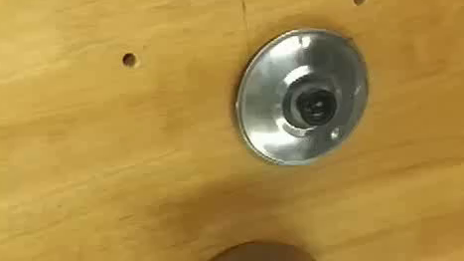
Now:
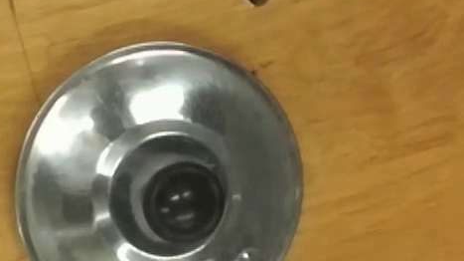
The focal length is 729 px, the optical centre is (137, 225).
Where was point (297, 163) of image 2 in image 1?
[366, 84]
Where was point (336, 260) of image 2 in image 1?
[377, 130]
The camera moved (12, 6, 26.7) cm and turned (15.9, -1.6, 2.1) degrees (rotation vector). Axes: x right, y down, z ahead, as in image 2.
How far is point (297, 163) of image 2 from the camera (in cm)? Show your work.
Match in image 1: (366, 84)
Lens distortion: small
Corrected for the turn = (366, 84) rotated by (-15.9, 1.6, -2.1) degrees = (383, 279)
Shift in y = 279 - 163 = 116 px
Pixels from centre = 279 - 225 = 54 px
Depth = (focal length * move down - pixels from centre * move ahead) / shift = (729 * 6 - 54 * 26.7) / 116 = (4374 - 1441.8) / 116 = 2932.2 / 116 = 25.3 cm
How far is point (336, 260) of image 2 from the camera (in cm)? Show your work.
Match in image 1: (377, 130)
Lens distortion: small
Corrected for the turn = (377, 130) rotated by (-15.9, 1.6, -2.1) degrees = (400, 324)
Shift in x = 400 - 336 = 64 px
Pixels from centre = 400 - 137 = 263 px
Depth = (focal length * move right - pixels from centre * move ahead) / shift = (729 * 12 - 263 * 26.7) / 64 = (8748 - 7022.1) / 64 = 1725.9 / 64 = 27.0 cm
